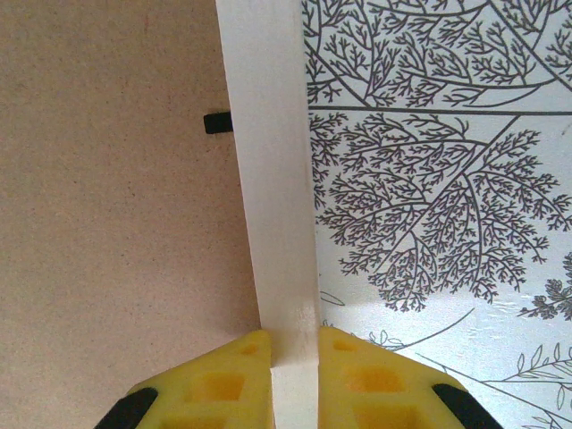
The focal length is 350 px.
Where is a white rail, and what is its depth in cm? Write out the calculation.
Pixel: (268, 161)
Edge pixels: (245, 216), (313, 210)
Span in the image = √((313 - 245)² + (216 - 210)²) = 68 px
Physical span ≈ 1.7 cm
Distance = focal length × physical span / span in the image = 350 × 1.7 / 68 = 8.8 cm
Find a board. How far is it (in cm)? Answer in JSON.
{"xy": [107, 179], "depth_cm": 9.5}
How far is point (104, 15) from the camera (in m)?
0.081
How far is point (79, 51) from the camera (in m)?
0.084
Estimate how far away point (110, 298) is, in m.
0.107
